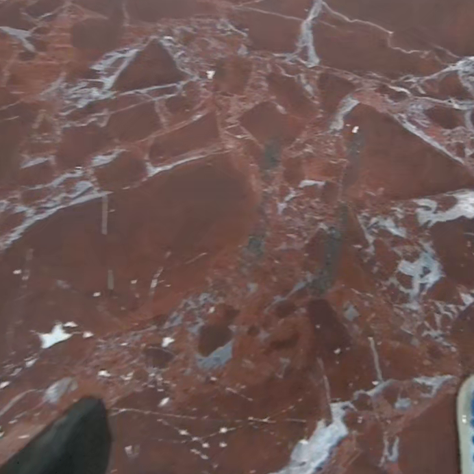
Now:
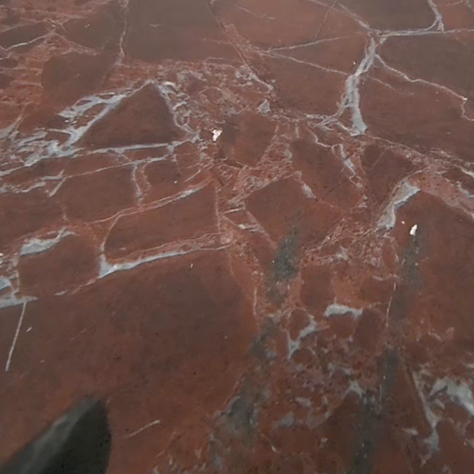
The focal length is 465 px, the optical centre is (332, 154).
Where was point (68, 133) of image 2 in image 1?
[103, 82]
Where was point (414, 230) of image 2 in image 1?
[355, 129]
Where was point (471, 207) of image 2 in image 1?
[394, 111]
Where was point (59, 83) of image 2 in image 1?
[85, 43]
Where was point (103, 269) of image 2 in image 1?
[151, 171]
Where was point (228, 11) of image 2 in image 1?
out of view
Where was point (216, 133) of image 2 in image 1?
[210, 73]
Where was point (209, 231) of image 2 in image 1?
[216, 141]
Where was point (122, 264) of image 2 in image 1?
[163, 166]
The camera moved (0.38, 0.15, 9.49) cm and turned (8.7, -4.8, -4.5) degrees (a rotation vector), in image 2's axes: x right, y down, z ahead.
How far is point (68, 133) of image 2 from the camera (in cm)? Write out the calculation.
Match in image 1: (103, 82)
Lens distortion: small
With the camera's turn undone = (103, 82) rotated by (-8.7, 4.8, 4.5) degrees = (156, 139)
Shift in x = 156 - 68 = 88 px
Pixels from centre = 156 - 332 = -176 px
Depth = (focal length × move right - pixels from centre × move ahead) / shift = (465 × 0.38 - (-176) × 9.49) / 88 = (176.7 - (-1670.24)) / 88 = 1846.94 / 88 = 21.0 cm
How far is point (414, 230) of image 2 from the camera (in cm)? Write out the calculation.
Match in image 1: (355, 129)
Lens distortion: small, but non-square pixels can throw off triangulation
Depth ≈ 21.0 cm
